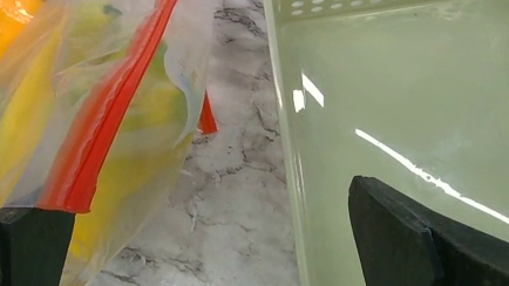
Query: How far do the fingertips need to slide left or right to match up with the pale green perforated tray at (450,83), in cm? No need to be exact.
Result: 17 cm right
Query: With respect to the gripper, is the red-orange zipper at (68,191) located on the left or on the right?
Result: left
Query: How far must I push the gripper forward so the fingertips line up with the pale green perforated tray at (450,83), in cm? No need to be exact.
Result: 16 cm
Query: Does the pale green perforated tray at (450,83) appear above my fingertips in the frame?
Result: yes
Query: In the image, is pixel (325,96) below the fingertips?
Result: no
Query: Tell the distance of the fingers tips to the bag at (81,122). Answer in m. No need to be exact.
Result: 0.05 m
